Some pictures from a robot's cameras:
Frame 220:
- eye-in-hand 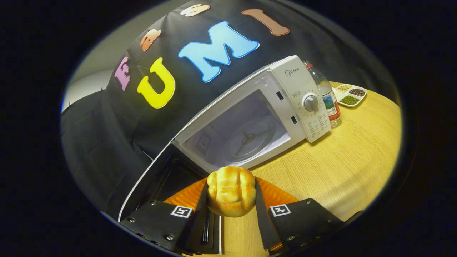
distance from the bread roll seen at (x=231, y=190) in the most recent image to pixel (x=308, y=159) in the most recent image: 9.1 inches
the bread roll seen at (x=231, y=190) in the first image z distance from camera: 3.9 inches
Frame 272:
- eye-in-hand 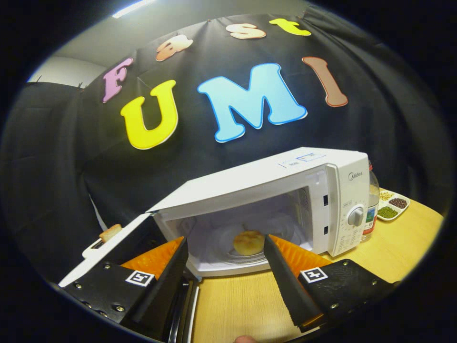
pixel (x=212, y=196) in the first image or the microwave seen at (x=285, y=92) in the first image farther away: The microwave seen at (x=285, y=92) in the first image
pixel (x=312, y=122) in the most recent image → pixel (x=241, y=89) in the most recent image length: 11.5 inches
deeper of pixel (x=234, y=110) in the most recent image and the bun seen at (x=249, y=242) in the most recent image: Pixel (x=234, y=110) in the most recent image
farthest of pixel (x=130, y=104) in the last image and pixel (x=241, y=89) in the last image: Pixel (x=130, y=104) in the last image
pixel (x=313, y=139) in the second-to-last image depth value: 9.8 inches
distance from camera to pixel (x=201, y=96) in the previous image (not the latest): 22.2 inches
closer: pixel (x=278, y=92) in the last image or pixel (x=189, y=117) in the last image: Pixel (x=278, y=92) in the last image
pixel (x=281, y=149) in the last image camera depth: 20.3 inches
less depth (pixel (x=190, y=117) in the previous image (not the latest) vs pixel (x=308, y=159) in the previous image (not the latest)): Pixel (x=308, y=159) in the previous image (not the latest)
